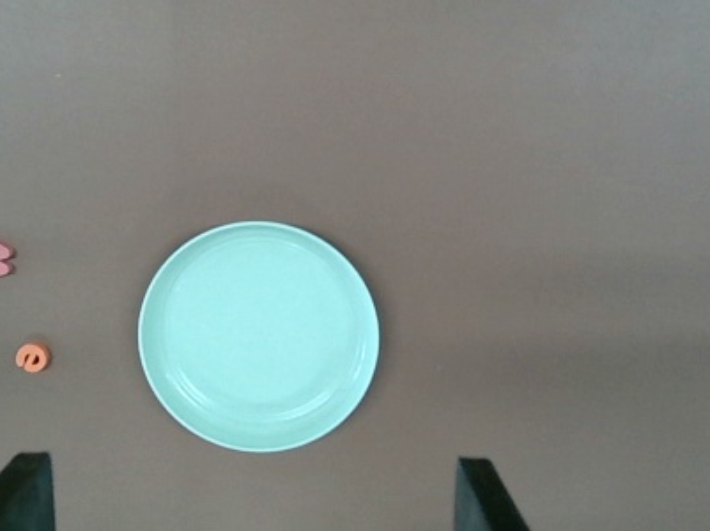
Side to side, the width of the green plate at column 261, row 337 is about 8 inches.
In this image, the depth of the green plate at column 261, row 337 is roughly 23 inches.
